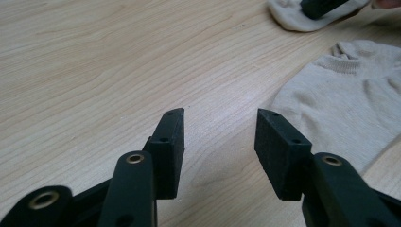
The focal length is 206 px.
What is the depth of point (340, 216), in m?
0.048
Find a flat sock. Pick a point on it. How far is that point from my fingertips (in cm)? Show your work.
Where the fingertips would meet: pixel (219, 125), depth ≈ 11.2 cm
Flat sock: pixel (345, 117), depth ≈ 16.2 cm
Forward = object depth − fingertip depth = 16.2 − 11.2 = 5.0 cm
Right of the fingertips ≈ 10.6 cm
Down from the fingertips ≈ -0.3 cm
Straight-line distance = √(forward² + right² + down²) = √(5.0² + 10.6² + (-0.3)²) = 11.7 cm
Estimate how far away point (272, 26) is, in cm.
22.6
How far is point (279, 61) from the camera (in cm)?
19.6
